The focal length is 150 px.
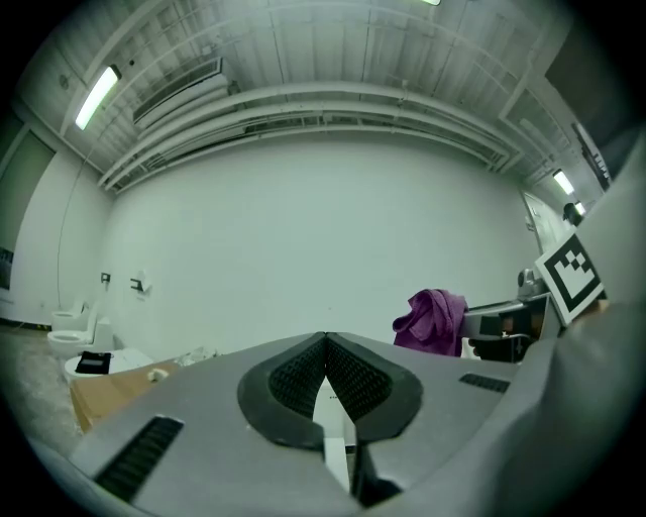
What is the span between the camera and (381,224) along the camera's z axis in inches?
40.42

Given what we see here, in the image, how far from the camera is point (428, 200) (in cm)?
108.8

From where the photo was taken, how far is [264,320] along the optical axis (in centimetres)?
86.3

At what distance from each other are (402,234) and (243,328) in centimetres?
123.4

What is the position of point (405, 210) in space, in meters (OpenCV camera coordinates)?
(0.619, -0.361, 1.060)

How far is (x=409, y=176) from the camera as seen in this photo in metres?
1.157

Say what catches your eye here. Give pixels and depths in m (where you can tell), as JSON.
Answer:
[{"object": "bare white wall", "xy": [303, 231], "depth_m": 1.020}, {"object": "cloth", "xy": [432, 321]}]

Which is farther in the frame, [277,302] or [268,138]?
[268,138]

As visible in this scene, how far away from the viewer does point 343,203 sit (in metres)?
1.077

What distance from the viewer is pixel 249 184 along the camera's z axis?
1.159 metres

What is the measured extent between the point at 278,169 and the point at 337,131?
30.17 inches

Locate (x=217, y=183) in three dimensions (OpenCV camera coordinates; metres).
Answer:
(-1.011, -0.706, 1.189)

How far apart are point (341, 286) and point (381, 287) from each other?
248 millimetres

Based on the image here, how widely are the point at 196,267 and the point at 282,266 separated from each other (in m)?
0.711

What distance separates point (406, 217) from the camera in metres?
1.042

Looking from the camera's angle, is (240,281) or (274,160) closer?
(240,281)

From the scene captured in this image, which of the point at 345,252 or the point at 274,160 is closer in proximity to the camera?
the point at 345,252

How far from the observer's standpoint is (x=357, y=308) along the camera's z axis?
87.6 cm
